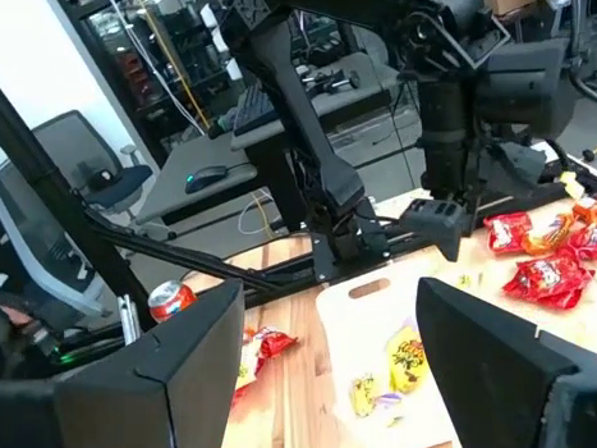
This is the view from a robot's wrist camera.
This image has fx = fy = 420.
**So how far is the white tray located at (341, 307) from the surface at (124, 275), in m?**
about 0.36 m

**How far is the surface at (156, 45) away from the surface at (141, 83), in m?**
about 0.33 m

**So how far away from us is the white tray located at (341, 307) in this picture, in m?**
about 0.54 m

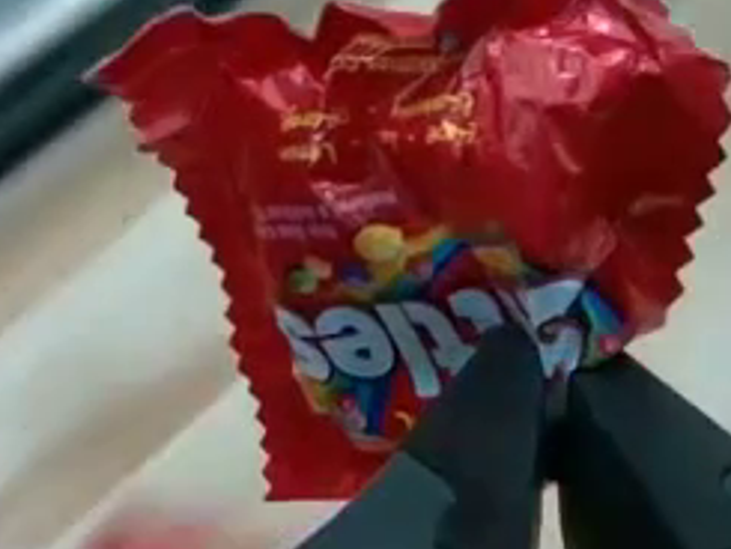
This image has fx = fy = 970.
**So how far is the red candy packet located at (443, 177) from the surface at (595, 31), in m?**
about 0.02 m

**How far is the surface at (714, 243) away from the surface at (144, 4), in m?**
about 0.19 m

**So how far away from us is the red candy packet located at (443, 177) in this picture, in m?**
about 0.10 m

